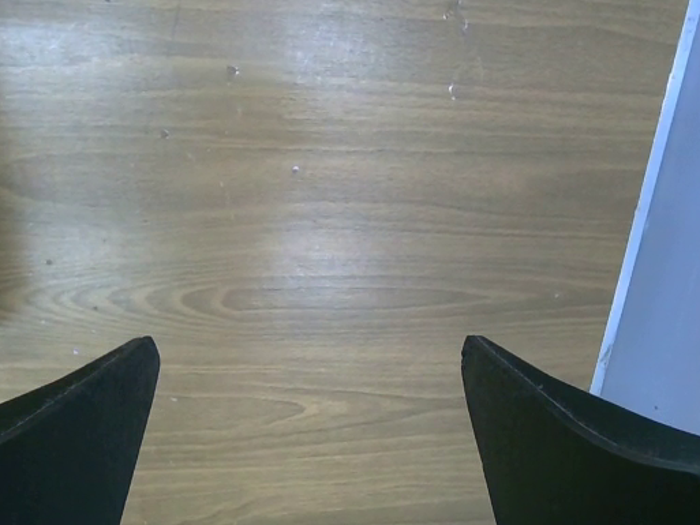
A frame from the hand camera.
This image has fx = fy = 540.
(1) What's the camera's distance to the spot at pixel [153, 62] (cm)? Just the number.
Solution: 26.9
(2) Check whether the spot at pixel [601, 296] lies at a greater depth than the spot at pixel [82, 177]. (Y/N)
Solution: Y
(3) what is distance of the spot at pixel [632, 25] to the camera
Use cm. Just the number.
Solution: 30.0
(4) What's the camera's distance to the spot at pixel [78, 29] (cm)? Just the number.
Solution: 26.0
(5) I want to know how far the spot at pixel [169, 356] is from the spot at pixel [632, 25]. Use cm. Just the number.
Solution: 32.4
